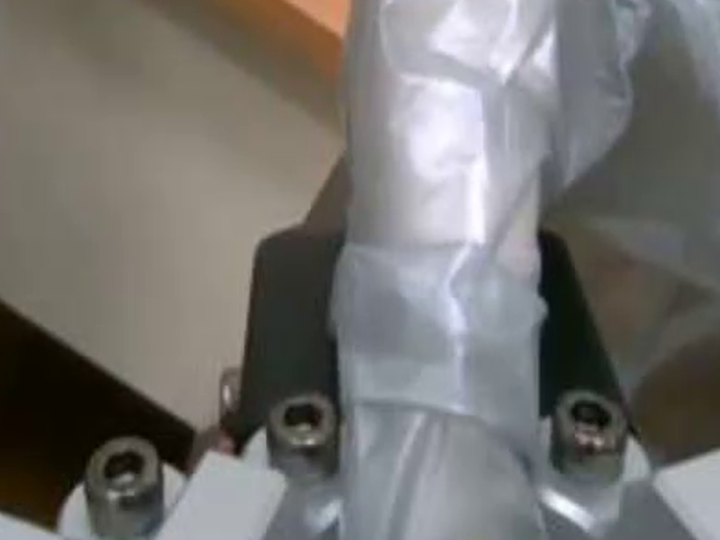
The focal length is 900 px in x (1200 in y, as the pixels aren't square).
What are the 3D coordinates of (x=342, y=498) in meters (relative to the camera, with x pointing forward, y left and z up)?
(0.098, 0.002, -0.018)

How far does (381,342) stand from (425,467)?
0.039 ft

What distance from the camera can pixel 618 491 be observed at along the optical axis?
0.099 m

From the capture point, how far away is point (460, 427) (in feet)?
0.320

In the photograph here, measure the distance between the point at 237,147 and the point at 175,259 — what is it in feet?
0.157

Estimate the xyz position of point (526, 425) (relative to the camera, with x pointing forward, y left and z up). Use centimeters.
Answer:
(10.0, -1.8, -1.3)

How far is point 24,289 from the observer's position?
1.239 ft

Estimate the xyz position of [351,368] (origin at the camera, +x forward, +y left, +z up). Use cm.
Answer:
(10.2, 0.1, -0.8)

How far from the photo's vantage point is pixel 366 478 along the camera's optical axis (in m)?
0.096

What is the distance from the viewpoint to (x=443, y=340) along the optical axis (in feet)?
0.330

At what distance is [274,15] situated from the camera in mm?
293

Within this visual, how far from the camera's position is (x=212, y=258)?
354 mm

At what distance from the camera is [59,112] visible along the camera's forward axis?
34.3 cm

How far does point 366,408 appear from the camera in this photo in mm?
99
